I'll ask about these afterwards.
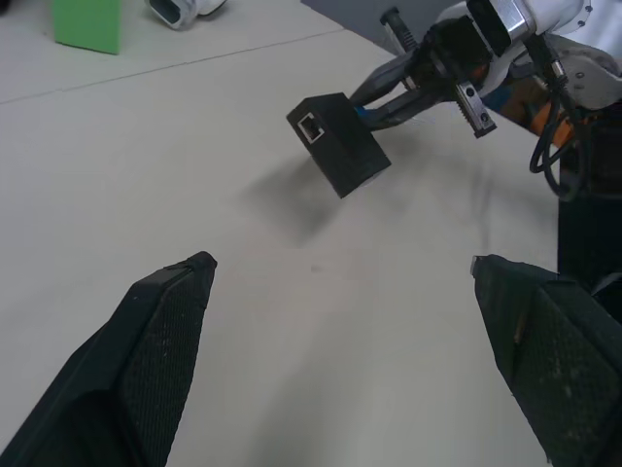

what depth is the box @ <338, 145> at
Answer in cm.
21.9 cm
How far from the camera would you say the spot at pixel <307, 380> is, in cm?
18.6 cm
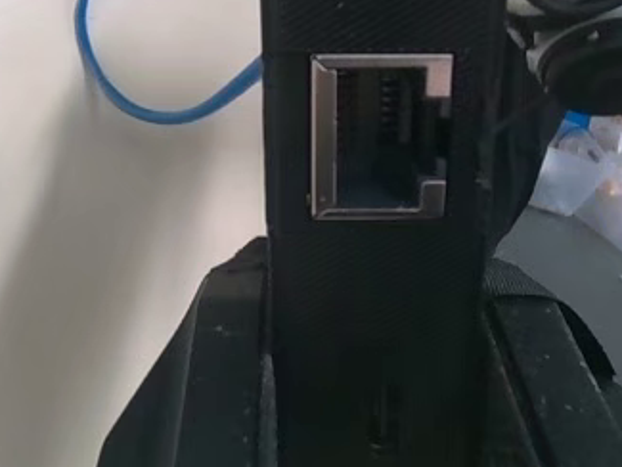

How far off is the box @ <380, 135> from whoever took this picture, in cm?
7.3 cm
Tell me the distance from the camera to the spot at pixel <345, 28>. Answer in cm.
7.2 cm
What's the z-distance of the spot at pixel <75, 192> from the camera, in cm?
27.1 cm
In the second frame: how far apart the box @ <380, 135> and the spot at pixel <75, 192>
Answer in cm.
21.8 cm
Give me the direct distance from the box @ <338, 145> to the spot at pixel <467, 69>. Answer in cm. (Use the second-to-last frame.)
10.0 cm
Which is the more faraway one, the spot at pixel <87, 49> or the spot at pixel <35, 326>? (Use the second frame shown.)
The spot at pixel <87, 49>
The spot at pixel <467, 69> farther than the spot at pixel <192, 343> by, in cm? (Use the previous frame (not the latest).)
15.1 cm
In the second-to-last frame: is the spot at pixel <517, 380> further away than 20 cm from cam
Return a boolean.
False
